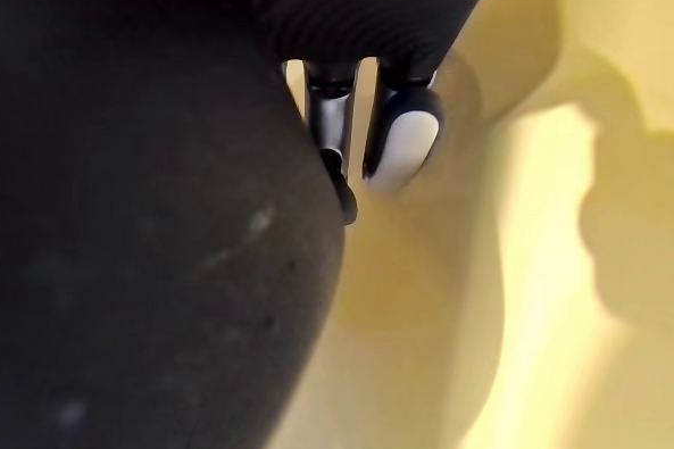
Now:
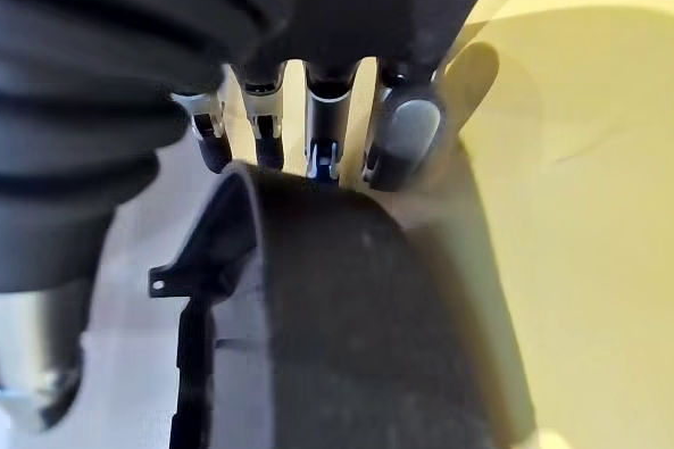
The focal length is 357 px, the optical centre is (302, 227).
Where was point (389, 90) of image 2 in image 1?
on the gripper
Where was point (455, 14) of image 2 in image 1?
on the gripper
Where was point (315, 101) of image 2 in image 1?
on the gripper
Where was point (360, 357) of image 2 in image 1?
moved
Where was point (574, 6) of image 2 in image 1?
out of view
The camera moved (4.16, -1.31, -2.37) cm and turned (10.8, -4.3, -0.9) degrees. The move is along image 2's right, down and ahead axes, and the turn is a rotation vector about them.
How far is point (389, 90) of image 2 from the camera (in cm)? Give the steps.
In image 1: it moves with the camera, so can't triangulate
Depth by eye ≈ 9.2 cm
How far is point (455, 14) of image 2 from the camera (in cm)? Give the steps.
In image 1: it moves with the camera, so can't triangulate
Depth by eye ≈ 7.0 cm
